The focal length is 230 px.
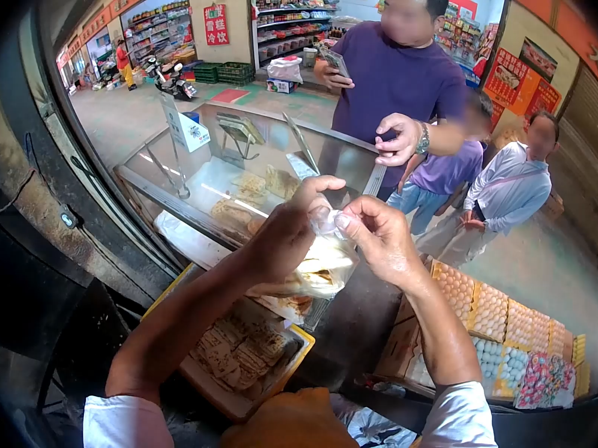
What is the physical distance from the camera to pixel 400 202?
1300 mm

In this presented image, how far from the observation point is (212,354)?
83.6 cm

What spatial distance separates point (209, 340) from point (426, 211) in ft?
4.459

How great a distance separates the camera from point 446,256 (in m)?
1.182

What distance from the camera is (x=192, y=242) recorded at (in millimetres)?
845

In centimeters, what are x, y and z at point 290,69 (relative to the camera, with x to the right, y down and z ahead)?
(-12.4, -208.8, 259.6)

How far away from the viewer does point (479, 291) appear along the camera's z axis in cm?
87.3

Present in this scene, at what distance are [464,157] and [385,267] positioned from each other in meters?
1.008

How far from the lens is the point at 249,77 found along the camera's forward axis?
3.194 metres

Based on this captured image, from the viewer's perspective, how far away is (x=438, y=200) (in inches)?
43.86

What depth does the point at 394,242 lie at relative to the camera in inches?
9.70

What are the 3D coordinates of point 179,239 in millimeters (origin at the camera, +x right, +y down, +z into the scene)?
(-476, 61, 823)

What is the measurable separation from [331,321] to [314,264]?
130.9 cm

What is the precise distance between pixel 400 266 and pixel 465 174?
1054 millimetres

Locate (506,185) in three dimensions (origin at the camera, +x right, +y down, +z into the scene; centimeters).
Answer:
(96.3, -18.6, 72.7)

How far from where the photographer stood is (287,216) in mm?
246
